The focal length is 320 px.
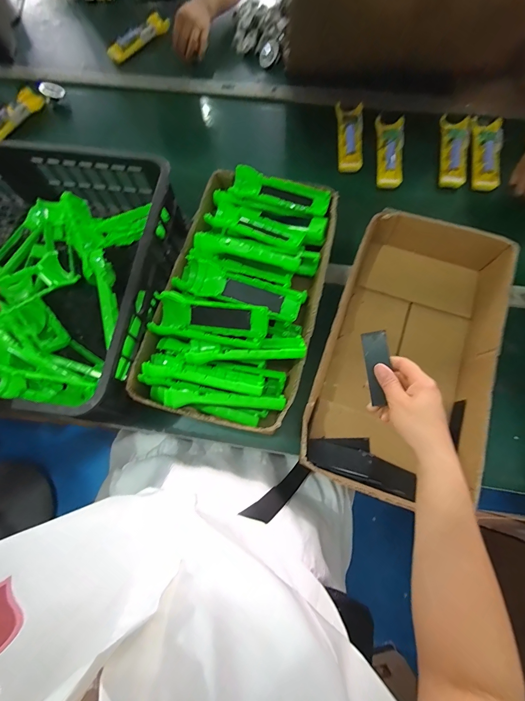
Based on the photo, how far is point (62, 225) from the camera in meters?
0.594

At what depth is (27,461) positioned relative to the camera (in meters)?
1.279

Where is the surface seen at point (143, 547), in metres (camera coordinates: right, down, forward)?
(-0.092, 0.152, 0.248)

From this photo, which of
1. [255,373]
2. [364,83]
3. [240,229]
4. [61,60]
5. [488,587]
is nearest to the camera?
[488,587]

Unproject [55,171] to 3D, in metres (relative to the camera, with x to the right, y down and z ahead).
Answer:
(-0.355, -0.308, 0.552)

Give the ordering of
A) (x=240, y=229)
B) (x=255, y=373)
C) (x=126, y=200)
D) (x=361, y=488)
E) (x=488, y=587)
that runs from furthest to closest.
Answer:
1. (x=126, y=200)
2. (x=240, y=229)
3. (x=255, y=373)
4. (x=361, y=488)
5. (x=488, y=587)

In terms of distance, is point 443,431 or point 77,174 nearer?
point 443,431

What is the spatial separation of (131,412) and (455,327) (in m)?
0.538

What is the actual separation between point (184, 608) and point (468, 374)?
484mm

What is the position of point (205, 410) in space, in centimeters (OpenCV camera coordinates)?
(-8.2, 8.6, 46.2)

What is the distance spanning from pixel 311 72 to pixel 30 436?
1.483m

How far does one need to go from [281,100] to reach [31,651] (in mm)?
946

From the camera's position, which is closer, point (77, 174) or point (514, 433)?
point (514, 433)

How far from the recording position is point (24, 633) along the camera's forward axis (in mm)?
190

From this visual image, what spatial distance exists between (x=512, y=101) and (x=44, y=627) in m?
1.094

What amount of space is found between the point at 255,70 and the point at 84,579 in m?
1.005

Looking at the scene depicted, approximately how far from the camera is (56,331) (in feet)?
1.753

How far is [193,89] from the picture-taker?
0.762m

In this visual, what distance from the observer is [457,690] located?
0.871 feet

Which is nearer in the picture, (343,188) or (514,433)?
(514,433)

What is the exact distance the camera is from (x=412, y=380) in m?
0.369

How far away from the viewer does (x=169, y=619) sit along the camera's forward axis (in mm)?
203

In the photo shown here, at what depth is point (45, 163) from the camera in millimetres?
538
